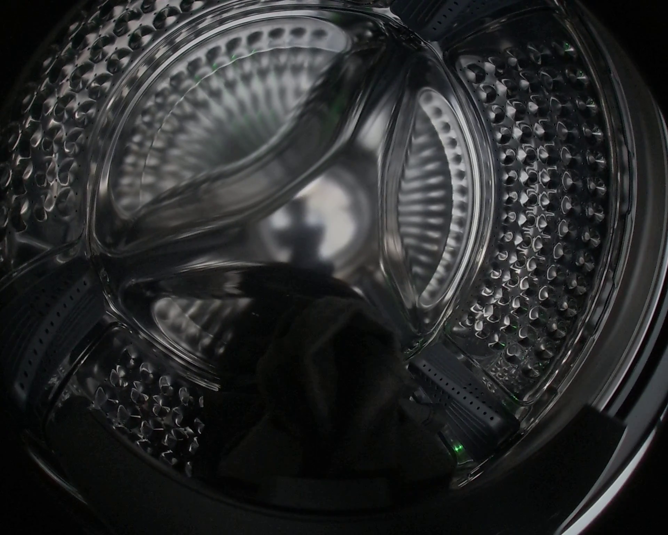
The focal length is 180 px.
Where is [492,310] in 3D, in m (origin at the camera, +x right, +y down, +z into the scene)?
(0.226, 0.062, 0.201)

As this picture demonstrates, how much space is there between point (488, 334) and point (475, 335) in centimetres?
2.0

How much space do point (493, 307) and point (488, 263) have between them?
0.065 m

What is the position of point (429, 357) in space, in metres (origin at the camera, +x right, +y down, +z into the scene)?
(0.140, 0.130, 0.226)

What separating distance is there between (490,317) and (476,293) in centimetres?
4.4

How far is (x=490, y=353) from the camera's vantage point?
183 mm

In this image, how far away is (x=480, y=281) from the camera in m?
0.227

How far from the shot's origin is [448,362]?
0.688 feet

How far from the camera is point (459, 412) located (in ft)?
0.480

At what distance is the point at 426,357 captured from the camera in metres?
0.225

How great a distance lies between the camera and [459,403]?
0.148m

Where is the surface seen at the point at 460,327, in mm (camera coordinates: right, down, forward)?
(200, 95, 241)

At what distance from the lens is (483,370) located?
0.585 ft

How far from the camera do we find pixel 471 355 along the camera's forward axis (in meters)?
0.206

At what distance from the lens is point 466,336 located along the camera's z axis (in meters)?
0.225
